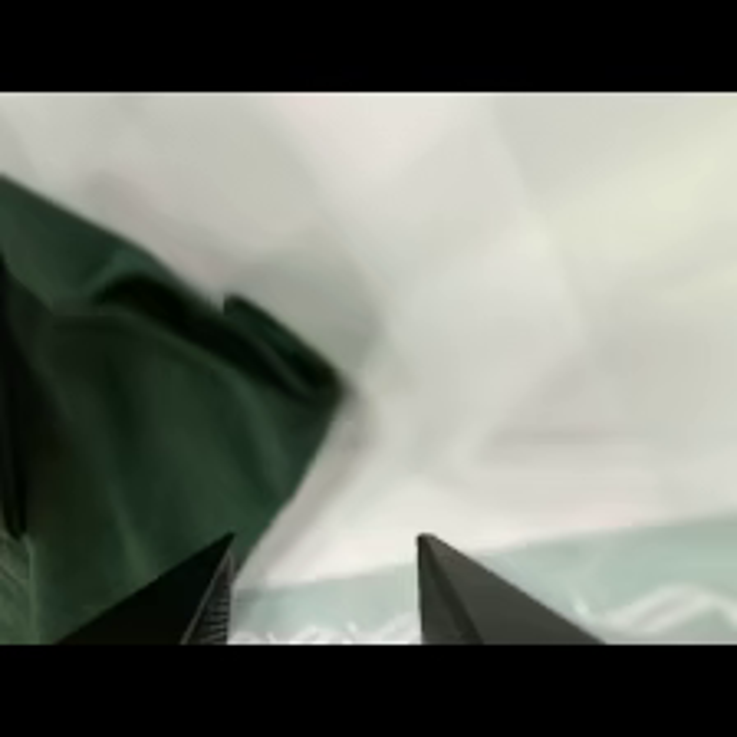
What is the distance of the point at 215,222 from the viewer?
196mm

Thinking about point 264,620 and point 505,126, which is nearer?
point 505,126

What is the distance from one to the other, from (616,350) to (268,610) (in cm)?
15.0

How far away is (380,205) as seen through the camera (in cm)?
16.7

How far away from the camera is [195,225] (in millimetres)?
200

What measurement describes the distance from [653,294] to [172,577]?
0.113 m

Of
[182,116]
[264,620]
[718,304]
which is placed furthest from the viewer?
[264,620]

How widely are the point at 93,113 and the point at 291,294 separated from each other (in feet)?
0.245

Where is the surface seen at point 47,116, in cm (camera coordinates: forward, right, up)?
(21.4, -7.7, 8.3)

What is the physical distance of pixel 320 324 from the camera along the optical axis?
19.0 cm

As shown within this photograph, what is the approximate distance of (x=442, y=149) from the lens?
154mm

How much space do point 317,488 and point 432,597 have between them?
0.168 ft

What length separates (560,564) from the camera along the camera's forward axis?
0.179 m

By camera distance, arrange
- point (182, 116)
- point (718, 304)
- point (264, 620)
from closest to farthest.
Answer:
1. point (718, 304)
2. point (182, 116)
3. point (264, 620)

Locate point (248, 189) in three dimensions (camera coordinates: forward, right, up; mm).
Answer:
(186, -18, 54)

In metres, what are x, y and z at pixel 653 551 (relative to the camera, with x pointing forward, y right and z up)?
(0.164, 0.072, -0.031)

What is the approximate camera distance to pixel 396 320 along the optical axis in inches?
6.96

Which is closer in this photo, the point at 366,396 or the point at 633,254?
the point at 633,254

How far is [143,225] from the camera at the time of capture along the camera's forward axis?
21.1 centimetres

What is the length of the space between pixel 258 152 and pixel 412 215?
0.141 feet

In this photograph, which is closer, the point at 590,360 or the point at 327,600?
the point at 590,360

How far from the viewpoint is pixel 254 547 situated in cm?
24.3

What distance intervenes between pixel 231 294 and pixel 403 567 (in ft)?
0.290
